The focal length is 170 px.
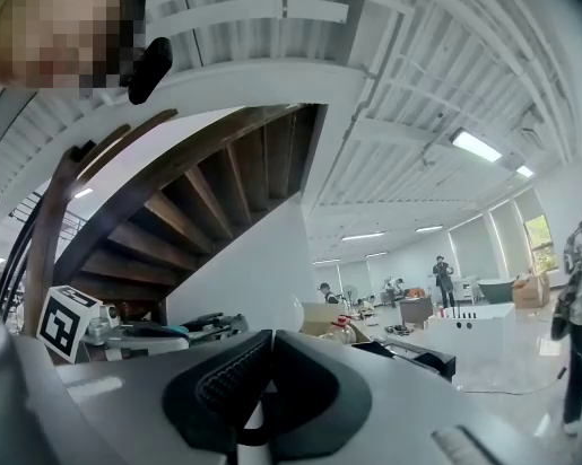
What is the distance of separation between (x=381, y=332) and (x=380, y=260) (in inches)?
87.12

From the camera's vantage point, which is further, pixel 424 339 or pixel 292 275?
pixel 424 339

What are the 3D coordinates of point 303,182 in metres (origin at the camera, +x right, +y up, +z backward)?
(0.147, 0.584, -1.960)

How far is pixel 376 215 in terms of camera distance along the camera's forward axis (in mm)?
3391

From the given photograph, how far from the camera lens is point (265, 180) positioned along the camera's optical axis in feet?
4.931

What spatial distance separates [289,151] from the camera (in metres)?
1.410

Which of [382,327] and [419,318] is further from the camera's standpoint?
[382,327]

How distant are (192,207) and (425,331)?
4.834m

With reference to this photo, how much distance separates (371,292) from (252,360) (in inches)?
228.65

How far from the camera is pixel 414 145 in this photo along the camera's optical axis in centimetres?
145.3

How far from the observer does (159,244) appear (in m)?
1.099

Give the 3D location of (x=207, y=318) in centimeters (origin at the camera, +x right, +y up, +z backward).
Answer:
(-66.3, -68.8, -116.6)

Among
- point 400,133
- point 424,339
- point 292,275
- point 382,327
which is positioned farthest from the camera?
point 382,327

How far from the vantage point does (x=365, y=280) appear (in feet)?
16.720

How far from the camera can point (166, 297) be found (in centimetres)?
159.6

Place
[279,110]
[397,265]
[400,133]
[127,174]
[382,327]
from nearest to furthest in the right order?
[127,174] < [279,110] < [400,133] < [382,327] < [397,265]

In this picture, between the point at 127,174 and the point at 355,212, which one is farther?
the point at 355,212

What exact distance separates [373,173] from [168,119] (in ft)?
7.667

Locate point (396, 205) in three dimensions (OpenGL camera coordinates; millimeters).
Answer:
(2099, 551, -3169)

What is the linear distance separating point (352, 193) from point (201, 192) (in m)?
2.292

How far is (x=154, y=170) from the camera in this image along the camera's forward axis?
717 mm

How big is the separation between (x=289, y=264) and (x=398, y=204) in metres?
2.638

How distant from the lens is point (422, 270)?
3.976m
